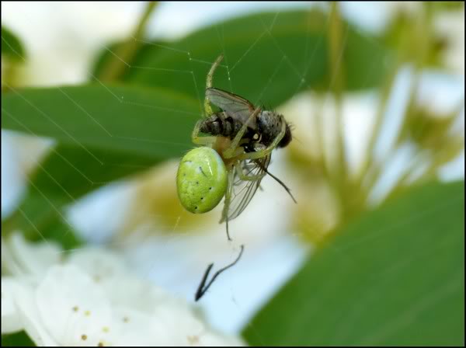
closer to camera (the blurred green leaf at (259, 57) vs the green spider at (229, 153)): green spider
